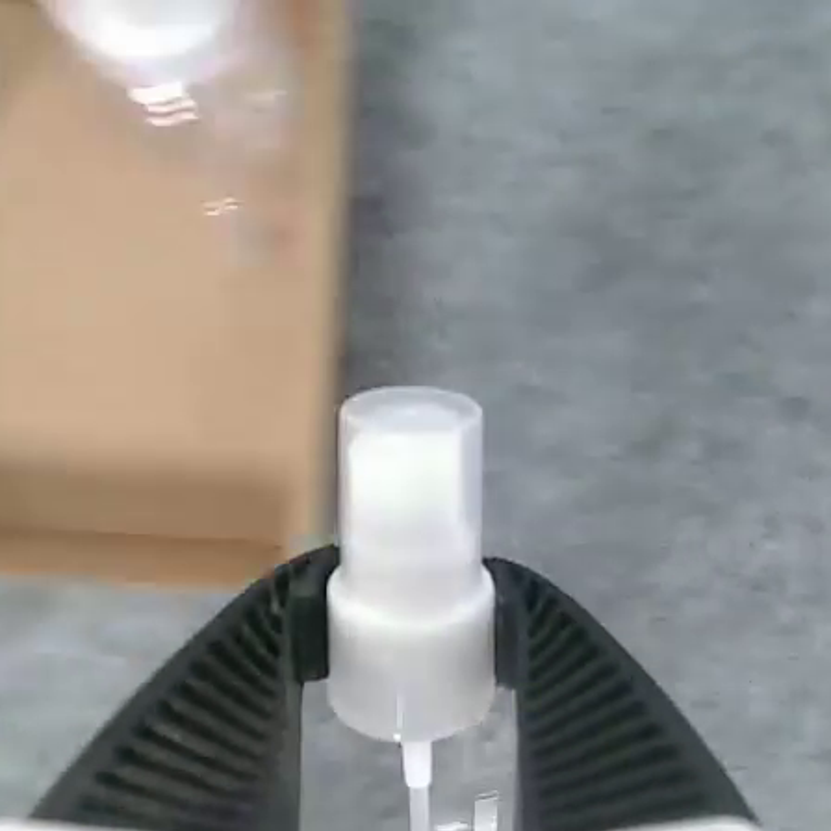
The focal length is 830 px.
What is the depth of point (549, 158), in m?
0.255
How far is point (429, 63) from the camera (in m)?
0.248
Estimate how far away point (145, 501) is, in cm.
25.0
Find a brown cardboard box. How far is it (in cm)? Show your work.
Location: (95, 397)
Opposite edges: (94, 573), (104, 86)
Size in pixels = √((104 − 94)² + (573 − 86)²) = 487 px
Actual size ≈ 13.8 cm
Distance from the camera = focal length × actual size ÷ size in pixels = 830 × 13.8 ÷ 487 = 23.5 cm
